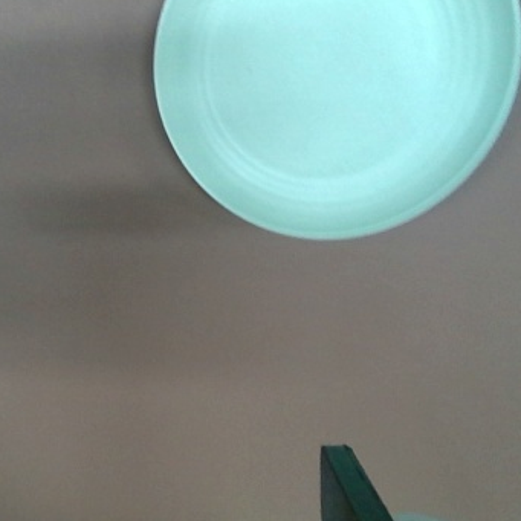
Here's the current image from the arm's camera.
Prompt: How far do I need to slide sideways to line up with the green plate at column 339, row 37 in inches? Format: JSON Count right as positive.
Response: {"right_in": 4.4}

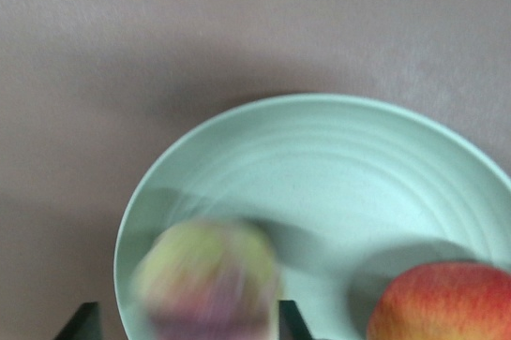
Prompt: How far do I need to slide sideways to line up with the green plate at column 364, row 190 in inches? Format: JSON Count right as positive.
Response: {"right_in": 3.6}

